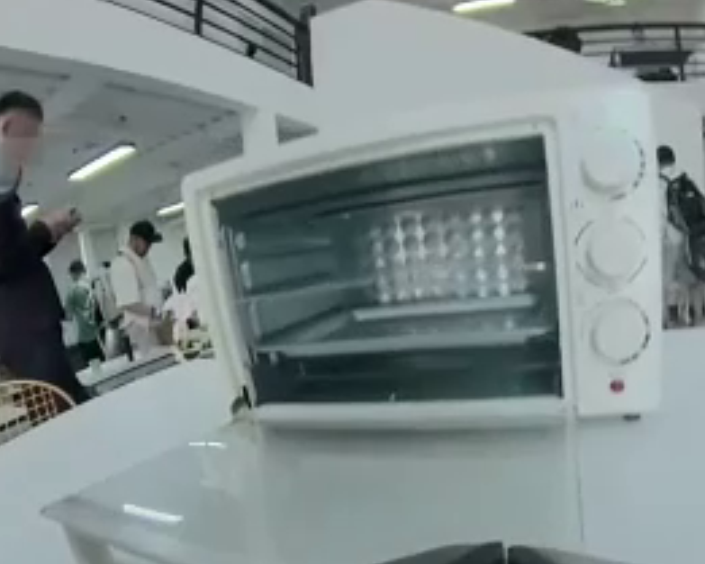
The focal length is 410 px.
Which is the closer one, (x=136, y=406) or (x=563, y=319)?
(x=563, y=319)

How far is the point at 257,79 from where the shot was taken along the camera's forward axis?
4003 millimetres

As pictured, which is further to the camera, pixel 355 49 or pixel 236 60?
pixel 355 49

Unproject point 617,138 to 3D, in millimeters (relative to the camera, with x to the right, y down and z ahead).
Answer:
(180, -111, 245)

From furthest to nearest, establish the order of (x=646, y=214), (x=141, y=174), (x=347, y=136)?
(x=141, y=174)
(x=347, y=136)
(x=646, y=214)

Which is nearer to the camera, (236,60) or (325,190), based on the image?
(325,190)

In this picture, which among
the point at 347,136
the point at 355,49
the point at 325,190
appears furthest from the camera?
the point at 355,49

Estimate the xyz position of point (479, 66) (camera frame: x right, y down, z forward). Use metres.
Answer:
(1.139, -2.228, 3.823)

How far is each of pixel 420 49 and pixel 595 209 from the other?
4.528 m

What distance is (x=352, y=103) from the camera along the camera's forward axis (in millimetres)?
4525

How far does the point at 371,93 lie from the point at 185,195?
442.8 cm

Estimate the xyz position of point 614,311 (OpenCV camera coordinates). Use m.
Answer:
(0.191, 0.018, 0.257)

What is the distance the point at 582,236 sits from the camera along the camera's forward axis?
0.873 feet

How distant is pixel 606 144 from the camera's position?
0.249m

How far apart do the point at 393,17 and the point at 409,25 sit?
228mm

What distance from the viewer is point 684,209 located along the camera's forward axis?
2.517m

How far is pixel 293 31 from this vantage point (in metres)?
4.892

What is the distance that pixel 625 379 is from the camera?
0.852 ft

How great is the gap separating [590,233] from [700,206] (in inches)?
133.82

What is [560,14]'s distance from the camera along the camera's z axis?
7003mm

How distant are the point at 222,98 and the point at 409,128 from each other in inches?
152.41

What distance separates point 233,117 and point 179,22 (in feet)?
4.075

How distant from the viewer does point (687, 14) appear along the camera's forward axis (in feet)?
18.855
